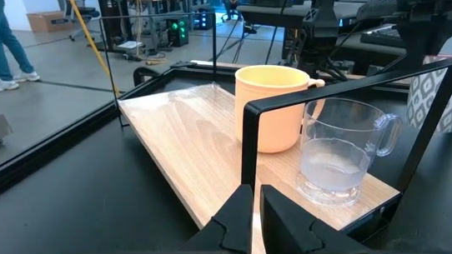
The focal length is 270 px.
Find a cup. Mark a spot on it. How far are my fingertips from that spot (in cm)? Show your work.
Where the fingertips would meet: pixel (256, 199), depth ≈ 11.0 cm
Cup: pixel (352, 122), depth ≈ 27.0 cm
Ahead = object depth − fingertip depth = 27.0 − 11.0 = 16.0 cm
Right of the fingertips ≈ 11.1 cm
Down from the fingertips ≈ -4.8 cm
Distance = √(ahead² + right² + down²) = √(16.0² + 11.1² + (-4.8)²) = 20.1 cm
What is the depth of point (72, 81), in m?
3.47
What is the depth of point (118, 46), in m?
4.78
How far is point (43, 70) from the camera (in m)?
3.88
